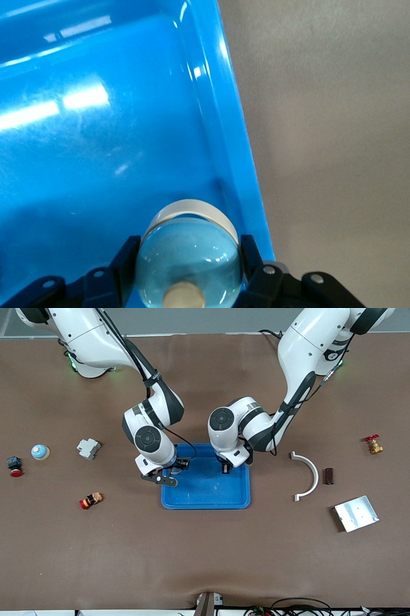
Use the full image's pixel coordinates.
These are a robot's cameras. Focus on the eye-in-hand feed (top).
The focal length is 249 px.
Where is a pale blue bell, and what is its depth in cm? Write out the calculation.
Pixel: (189, 257)
Opposite edges: (137, 253), (240, 253)
Size in the image = 240 - 137 = 103 px
Actual size: about 5.4 cm
Distance from the camera = focal length * actual size / size in the image = 249 * 5.4 / 103 = 13.1 cm
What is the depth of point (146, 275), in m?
0.123
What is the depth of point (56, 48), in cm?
16.1
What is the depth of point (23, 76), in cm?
16.6
